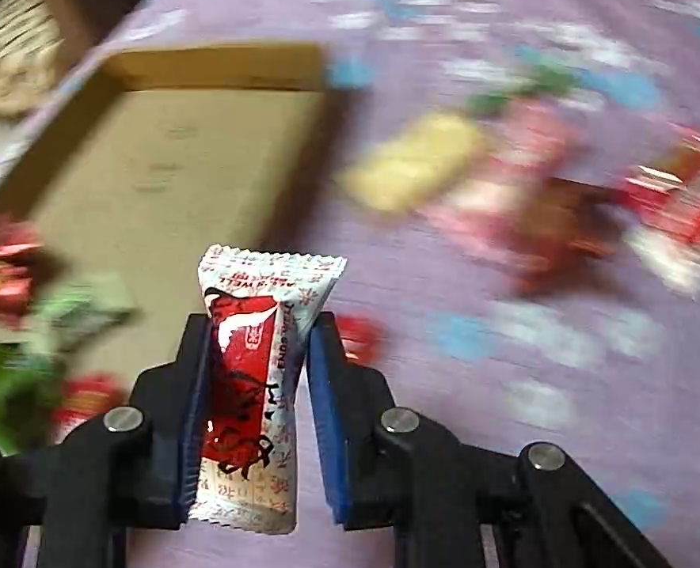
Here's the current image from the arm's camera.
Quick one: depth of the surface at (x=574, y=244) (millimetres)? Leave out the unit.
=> 181
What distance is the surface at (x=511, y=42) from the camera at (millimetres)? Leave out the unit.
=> 282
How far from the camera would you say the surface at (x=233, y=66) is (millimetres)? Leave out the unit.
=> 297
